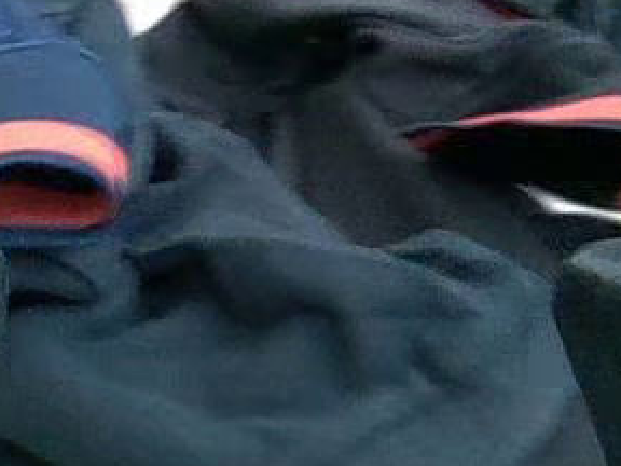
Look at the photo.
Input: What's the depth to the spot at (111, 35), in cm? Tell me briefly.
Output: In camera coordinates, the spot at (111, 35) has a depth of 28.1 centimeters.
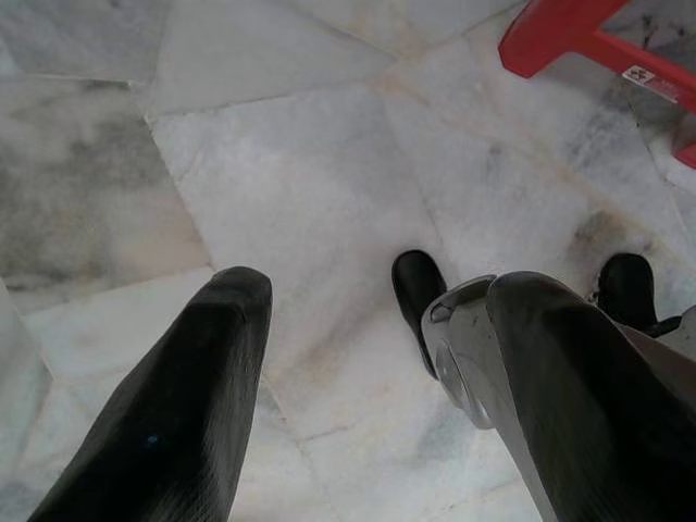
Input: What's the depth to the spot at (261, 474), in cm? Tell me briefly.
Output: In camera coordinates, the spot at (261, 474) has a depth of 67.6 centimeters.
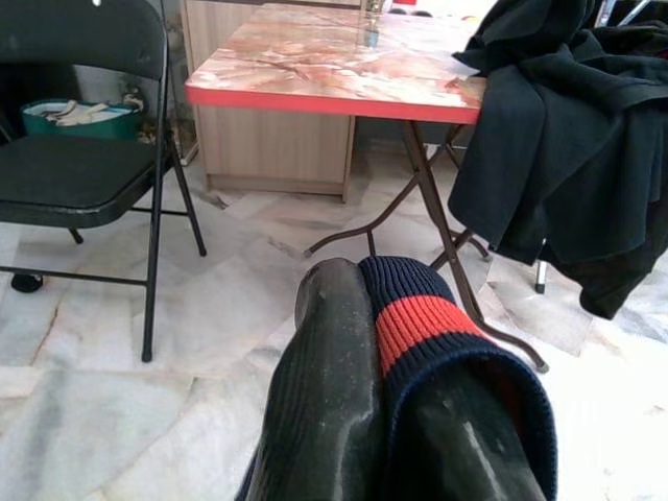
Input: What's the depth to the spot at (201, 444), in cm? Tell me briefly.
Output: In camera coordinates, the spot at (201, 444) has a depth of 88.3 centimeters.
